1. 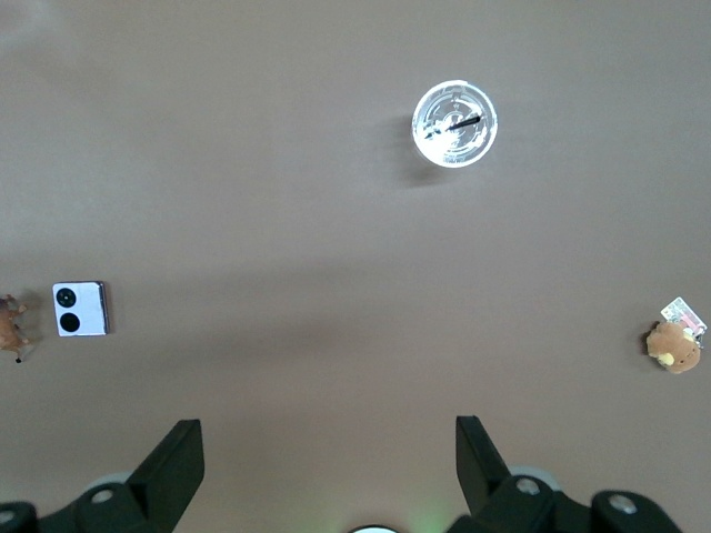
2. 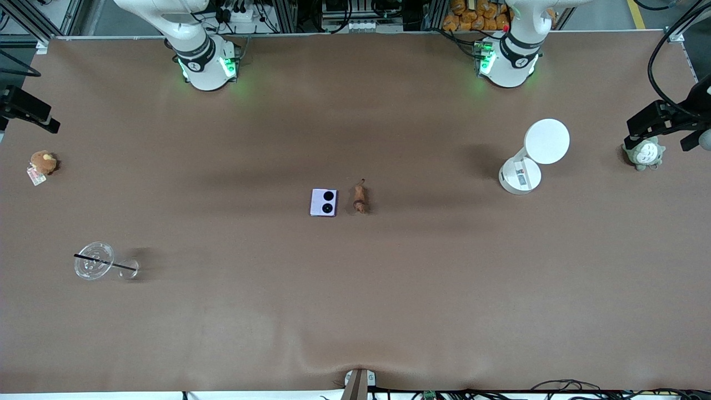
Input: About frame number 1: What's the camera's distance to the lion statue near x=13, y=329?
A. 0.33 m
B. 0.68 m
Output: B
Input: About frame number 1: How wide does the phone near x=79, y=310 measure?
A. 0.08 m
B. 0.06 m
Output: A
